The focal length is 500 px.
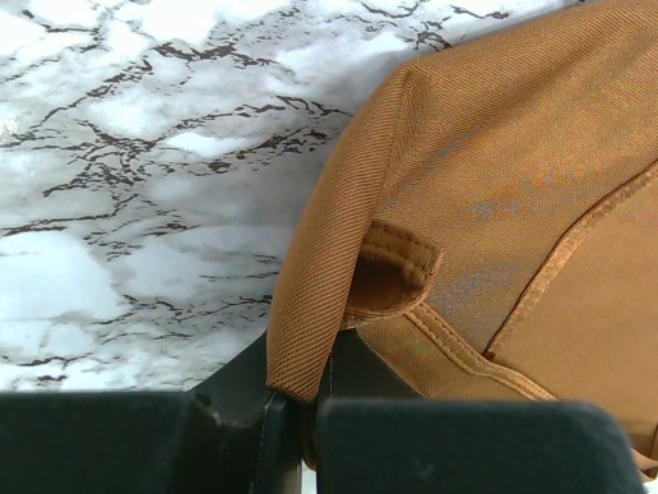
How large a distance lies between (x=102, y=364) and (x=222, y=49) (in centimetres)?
9.3

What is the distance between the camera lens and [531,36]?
0.125 meters

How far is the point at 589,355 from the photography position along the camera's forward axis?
0.224 metres

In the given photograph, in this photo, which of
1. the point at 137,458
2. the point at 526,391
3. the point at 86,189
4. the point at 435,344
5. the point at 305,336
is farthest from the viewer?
the point at 526,391

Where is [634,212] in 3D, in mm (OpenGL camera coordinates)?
(112, 13, -180)

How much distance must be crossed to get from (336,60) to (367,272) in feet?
0.183

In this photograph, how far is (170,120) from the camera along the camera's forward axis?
11.3 centimetres

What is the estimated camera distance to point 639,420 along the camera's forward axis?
0.270 metres

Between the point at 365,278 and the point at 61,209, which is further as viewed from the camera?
the point at 365,278

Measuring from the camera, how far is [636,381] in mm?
247

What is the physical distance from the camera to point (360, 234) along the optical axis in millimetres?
108

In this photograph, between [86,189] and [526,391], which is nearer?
[86,189]

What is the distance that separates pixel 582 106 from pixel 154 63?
0.393 ft

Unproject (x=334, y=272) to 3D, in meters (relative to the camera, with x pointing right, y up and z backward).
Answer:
(0.001, -0.005, -0.101)

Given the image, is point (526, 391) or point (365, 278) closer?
point (365, 278)

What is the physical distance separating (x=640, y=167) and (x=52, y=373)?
0.197m

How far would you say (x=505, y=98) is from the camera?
5.28 inches

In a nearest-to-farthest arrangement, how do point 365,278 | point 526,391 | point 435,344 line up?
point 365,278, point 435,344, point 526,391

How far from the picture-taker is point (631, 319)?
217 mm

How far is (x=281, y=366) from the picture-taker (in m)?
0.089

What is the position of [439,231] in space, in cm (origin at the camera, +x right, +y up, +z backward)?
(3.5, 0.5, -15.6)

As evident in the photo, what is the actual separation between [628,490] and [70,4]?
0.113 meters

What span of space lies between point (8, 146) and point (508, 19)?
0.120m
